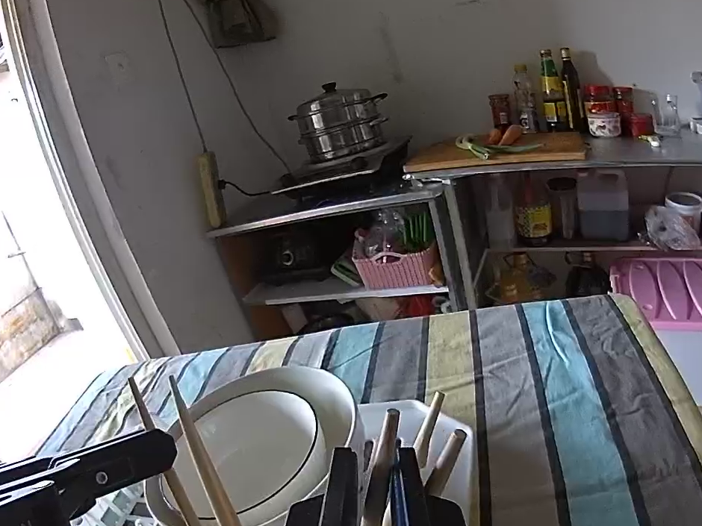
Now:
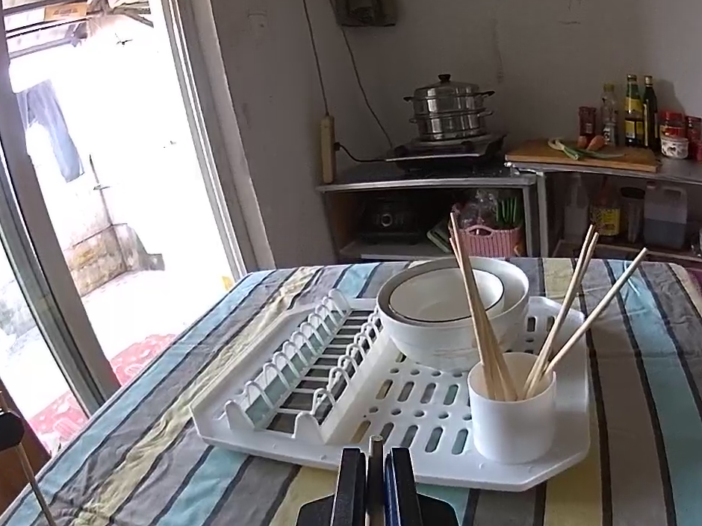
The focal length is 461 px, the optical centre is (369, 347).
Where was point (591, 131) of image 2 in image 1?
[505, 121]
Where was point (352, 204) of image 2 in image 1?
[249, 244]
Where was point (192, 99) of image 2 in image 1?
[54, 163]
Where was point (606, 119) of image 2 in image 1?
[521, 105]
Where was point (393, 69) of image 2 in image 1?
[279, 87]
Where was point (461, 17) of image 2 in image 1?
[346, 17]
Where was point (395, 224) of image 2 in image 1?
[297, 262]
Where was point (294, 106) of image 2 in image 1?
[167, 148]
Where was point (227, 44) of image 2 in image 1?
[81, 94]
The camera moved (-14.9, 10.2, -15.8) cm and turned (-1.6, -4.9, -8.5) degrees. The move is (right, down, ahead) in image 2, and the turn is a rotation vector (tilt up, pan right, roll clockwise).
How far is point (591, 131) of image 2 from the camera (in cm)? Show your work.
Same point in image 1: (505, 121)
Lens distortion: too large to triangulate
Depth ≈ 133.6 cm
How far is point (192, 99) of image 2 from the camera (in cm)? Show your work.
Same point in image 1: (54, 163)
Lens distortion: too large to triangulate
Depth ≈ 114.9 cm
